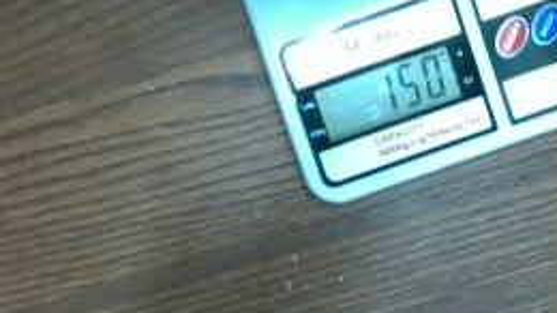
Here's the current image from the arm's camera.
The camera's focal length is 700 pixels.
**Question:** Tell me if the display located at column 408, row 86 would slide into a 5 cm opening without touching the sides. Answer yes or no.
**Answer:** Yes

**Question:** Actual length of the display located at column 408, row 86, please. A rough figure will do. Tell me briefly.
**Answer:** Measured end to end, the display located at column 408, row 86 is approximately 5 cm.

**Question:** What is the depth value of the white scale? A rough figure will do. Tell me briefly.
**Answer:** The white scale is at a depth of 26 cm.

